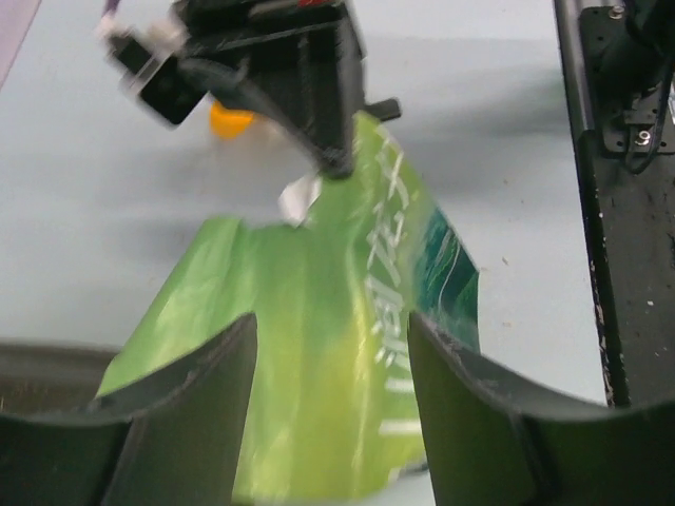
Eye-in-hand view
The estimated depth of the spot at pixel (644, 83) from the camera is 418 mm.
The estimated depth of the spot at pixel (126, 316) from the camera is 415 mm.
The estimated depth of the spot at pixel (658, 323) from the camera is 363 mm.
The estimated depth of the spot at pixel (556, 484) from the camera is 56 mm.
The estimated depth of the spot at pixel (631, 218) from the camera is 399 mm.
